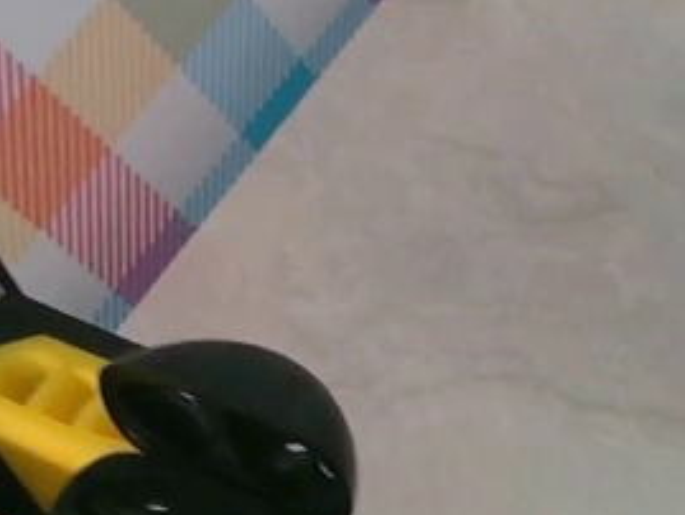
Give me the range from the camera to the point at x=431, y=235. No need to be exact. 65 cm or so.
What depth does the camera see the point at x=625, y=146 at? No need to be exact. That's 60 cm.
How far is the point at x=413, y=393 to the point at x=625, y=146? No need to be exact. 19 cm or so.
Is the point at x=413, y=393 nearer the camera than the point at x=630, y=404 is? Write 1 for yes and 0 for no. 0
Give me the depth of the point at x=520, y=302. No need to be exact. The camera is 58 cm from the point at x=520, y=302.
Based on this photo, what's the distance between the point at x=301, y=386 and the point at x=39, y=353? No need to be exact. Roughly 6 cm in a straight line.
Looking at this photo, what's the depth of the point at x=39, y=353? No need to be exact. The camera is 18 cm from the point at x=39, y=353.
